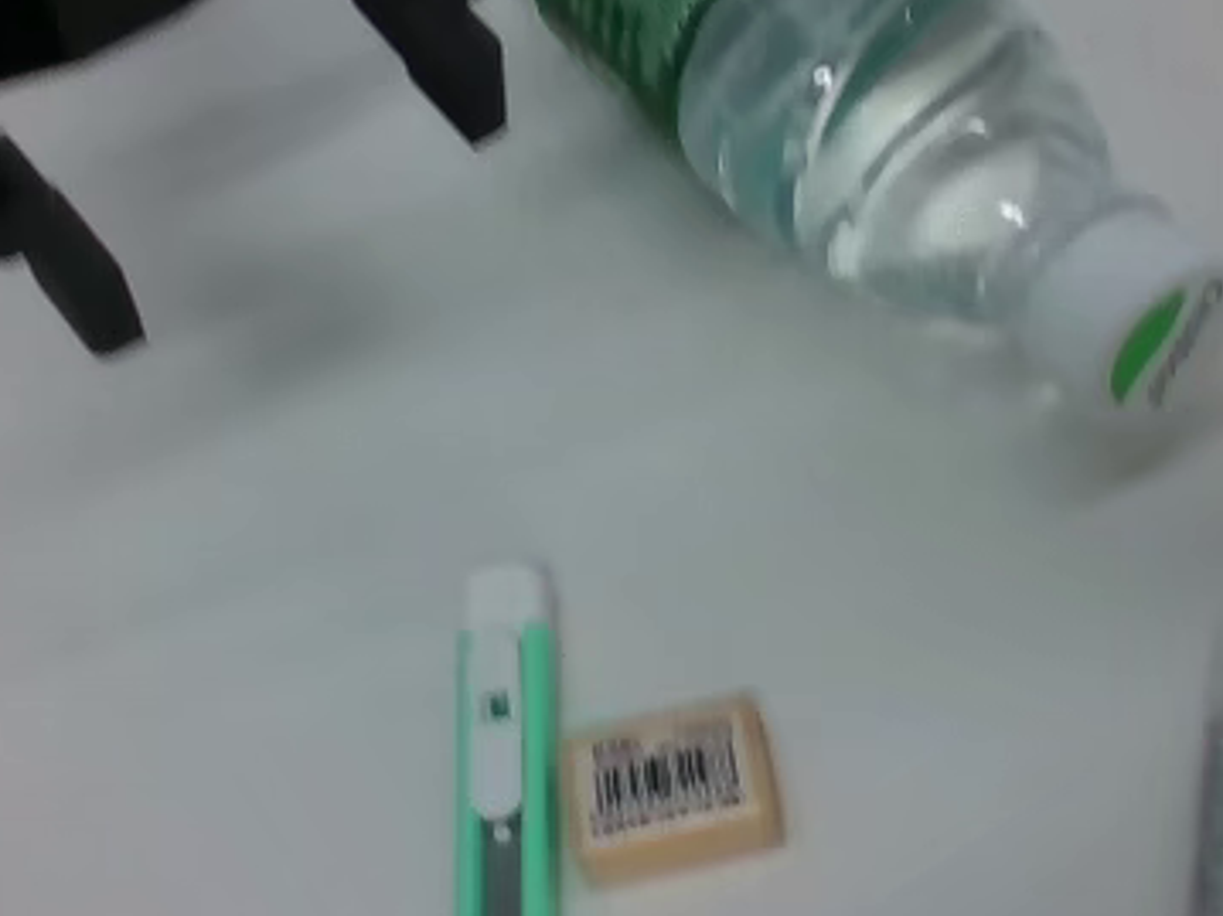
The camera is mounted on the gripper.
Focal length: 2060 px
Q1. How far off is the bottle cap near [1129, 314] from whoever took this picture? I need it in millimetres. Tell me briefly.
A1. From the lens, the bottle cap near [1129, 314] is about 314 millimetres away.

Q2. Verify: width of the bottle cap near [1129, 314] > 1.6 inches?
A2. No.

